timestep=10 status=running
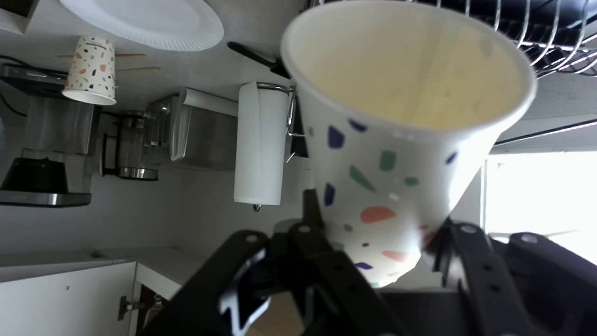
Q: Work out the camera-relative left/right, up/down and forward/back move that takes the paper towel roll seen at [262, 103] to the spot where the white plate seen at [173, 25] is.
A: Left by 117 mm, then up by 78 mm, then back by 260 mm
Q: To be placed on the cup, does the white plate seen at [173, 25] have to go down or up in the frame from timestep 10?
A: Down
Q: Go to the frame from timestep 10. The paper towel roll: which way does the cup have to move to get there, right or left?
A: Right
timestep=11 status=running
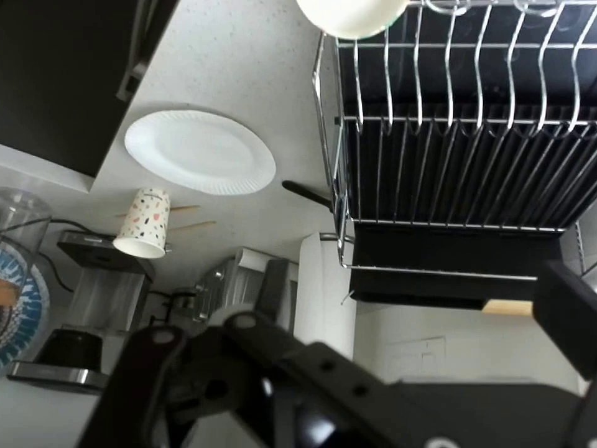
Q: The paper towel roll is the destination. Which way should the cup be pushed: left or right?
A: Right
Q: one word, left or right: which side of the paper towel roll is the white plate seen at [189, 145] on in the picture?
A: Left
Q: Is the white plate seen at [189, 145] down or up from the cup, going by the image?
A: Up
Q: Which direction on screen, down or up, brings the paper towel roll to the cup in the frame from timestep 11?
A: Up
